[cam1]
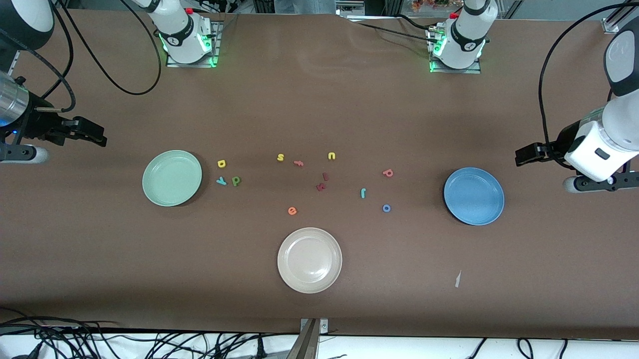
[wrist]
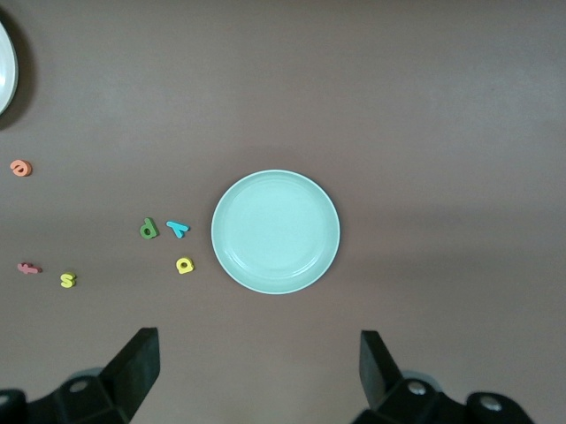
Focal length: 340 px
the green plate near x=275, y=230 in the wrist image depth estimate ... 550 mm
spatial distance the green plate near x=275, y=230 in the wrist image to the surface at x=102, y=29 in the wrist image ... 396 mm
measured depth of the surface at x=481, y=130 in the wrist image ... 515 mm
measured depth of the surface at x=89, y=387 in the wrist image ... 106 mm
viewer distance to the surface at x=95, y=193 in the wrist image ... 549 mm
